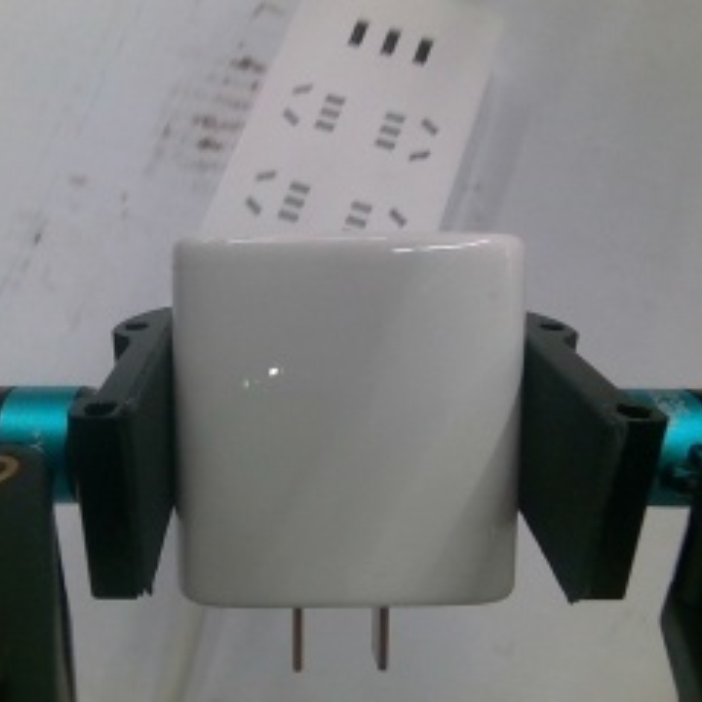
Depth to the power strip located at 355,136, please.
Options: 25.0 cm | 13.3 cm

25.0 cm

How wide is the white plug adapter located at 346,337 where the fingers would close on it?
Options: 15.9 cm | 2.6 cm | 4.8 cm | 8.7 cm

4.8 cm

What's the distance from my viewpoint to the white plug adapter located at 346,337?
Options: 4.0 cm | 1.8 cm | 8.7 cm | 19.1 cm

8.7 cm

